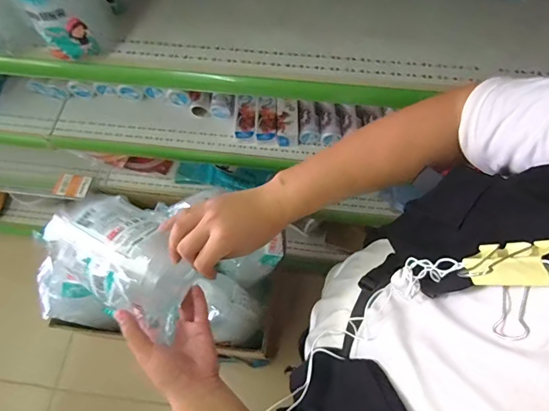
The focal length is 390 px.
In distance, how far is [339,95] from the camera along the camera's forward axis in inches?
25.55

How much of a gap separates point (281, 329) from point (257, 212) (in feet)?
4.244

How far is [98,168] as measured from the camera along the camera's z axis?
4.397 feet

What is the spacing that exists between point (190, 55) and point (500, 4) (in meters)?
0.576

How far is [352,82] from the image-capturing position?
63.4 centimetres

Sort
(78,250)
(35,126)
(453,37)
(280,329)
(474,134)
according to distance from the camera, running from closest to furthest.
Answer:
(474,134) → (78,250) → (453,37) → (35,126) → (280,329)

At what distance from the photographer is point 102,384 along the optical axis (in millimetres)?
1760

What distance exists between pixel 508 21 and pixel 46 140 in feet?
3.477

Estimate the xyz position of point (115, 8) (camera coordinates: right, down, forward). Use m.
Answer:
(-0.280, -0.350, 0.715)

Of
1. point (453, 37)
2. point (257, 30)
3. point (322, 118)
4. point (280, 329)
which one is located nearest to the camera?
point (453, 37)

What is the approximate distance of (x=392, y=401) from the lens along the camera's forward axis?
0.259 meters

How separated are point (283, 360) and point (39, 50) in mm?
1352

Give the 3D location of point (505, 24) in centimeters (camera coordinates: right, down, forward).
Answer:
(44.0, -34.4, 71.9)

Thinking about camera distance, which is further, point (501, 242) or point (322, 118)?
point (322, 118)

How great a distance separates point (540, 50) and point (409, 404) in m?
0.773

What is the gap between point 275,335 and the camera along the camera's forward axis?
1.624m

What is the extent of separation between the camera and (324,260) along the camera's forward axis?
156.3cm

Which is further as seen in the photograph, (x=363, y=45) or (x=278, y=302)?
(x=278, y=302)

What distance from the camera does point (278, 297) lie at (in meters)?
1.659

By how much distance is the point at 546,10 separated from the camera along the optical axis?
70.0 cm

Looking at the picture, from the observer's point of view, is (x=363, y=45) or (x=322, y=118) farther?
(x=322, y=118)

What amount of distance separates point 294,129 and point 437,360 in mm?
716

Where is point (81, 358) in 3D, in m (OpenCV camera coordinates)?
(-0.843, 0.674, 1.750)
